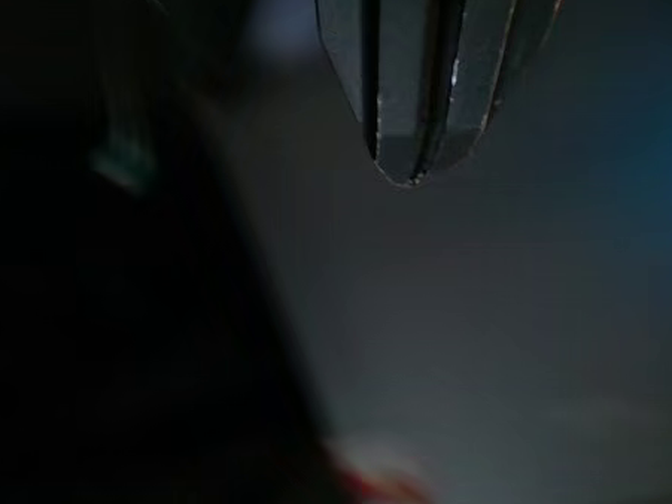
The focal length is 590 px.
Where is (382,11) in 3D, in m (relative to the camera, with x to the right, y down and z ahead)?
(0.006, -0.029, 0.070)

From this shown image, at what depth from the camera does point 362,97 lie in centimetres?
8.3

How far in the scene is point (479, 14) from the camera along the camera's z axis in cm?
6.8

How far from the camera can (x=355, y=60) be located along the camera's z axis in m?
0.077

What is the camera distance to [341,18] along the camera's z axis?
0.074 m

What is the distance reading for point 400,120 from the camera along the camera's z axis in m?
0.084

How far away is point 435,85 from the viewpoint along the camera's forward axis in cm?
7.8

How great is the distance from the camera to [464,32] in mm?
70

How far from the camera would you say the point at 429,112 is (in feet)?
0.272

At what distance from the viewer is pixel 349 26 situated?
7.4 cm
